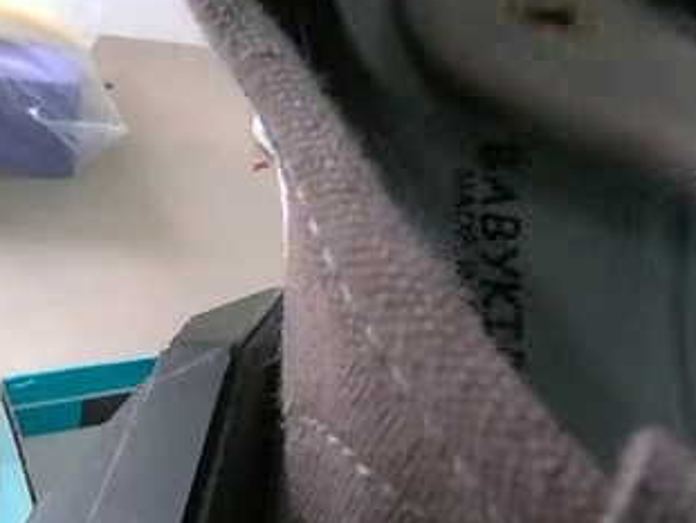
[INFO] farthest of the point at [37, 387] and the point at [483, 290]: The point at [37, 387]
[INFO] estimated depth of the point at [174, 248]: 400 mm
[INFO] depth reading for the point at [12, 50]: 395 mm
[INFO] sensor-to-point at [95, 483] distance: 69 mm
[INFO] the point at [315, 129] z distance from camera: 67 mm
